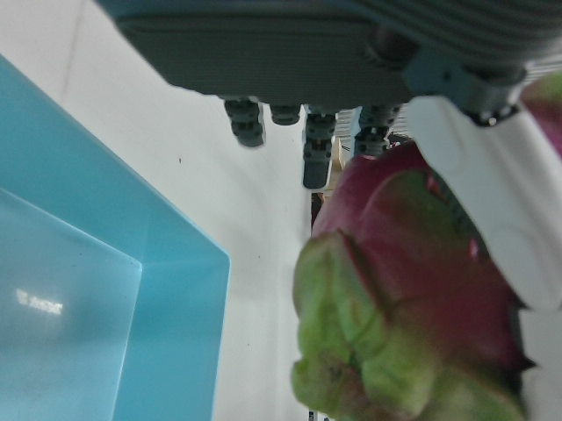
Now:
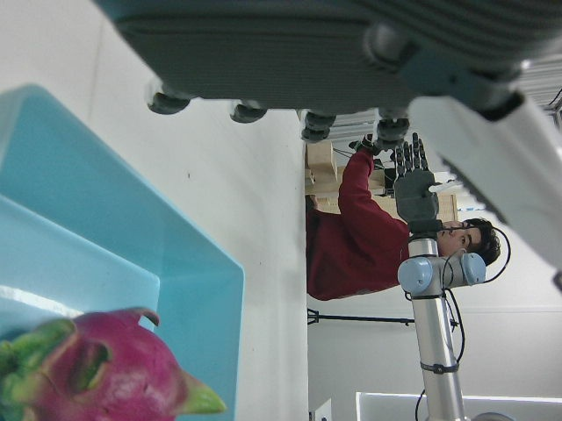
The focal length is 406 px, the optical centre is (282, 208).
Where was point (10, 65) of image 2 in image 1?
out of view
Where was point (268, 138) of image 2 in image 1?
[271, 130]
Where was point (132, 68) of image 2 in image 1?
[117, 44]
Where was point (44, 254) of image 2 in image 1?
[6, 229]
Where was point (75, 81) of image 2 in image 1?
[50, 51]
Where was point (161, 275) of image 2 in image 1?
[143, 261]
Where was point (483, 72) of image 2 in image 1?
on the gripper
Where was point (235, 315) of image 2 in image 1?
[218, 304]
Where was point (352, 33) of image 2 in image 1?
on the gripper
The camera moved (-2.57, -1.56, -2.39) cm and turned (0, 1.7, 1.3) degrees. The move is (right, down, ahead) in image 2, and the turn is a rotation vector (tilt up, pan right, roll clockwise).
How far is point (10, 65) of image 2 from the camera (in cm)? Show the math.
Match in image 1: out of view, so can't triangulate
Depth by eye ~ 29.4 cm
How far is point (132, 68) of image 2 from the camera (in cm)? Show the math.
Match in image 1: (117, 44)
Lens distortion: small
Corrected for the turn = (117, 44) rotated by (0, -1.7, -1.3) degrees = (99, 46)
Disparity in x = 99 - 132 = -33 px
Pixels from centre = 99 - 282 = -183 px
Depth = (focal length * move right - pixels from centre * move ahead) / disparity = (406 * (-2.57) - (-183) * (-2.39)) / (-33) = (-1043.42 - 437.37) / (-33) = -1480.79 / (-33) = 44.9 cm
